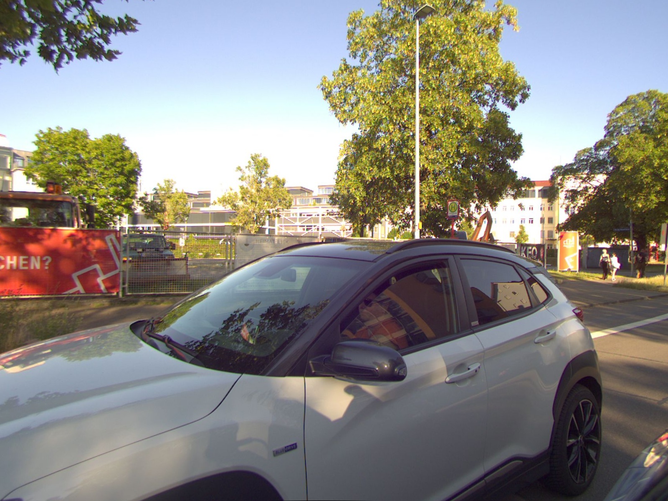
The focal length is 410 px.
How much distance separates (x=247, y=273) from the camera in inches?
99.0

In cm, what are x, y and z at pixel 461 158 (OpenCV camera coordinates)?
(474, -330, 1557)

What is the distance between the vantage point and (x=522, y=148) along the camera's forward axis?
15.3 metres

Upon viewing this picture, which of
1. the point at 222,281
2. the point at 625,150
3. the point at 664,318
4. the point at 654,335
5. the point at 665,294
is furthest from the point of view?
the point at 625,150

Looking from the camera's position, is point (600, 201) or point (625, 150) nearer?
point (625, 150)

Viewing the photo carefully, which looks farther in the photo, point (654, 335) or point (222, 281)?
point (654, 335)

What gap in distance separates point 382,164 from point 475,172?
14.1ft

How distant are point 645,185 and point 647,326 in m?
17.8

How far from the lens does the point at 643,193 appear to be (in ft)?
81.1

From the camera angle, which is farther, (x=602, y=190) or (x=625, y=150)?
(x=602, y=190)

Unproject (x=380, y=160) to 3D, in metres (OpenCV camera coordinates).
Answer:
(2.11, -3.97, 19.00)

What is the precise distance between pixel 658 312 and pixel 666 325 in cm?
245

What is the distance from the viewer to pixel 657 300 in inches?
566

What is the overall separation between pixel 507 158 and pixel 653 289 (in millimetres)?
8255

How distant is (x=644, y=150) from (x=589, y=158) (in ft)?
69.5

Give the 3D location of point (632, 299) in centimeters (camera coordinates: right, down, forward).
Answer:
(1025, 163, 1457)

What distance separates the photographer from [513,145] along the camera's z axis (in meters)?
15.4

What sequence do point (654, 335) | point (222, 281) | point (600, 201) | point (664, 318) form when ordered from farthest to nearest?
1. point (600, 201)
2. point (664, 318)
3. point (654, 335)
4. point (222, 281)

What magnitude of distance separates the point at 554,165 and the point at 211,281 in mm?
44647

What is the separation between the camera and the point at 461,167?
18421 mm

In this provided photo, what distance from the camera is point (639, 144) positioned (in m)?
21.6

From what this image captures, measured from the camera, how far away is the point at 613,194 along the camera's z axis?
43798 mm

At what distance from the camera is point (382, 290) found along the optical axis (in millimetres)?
3750
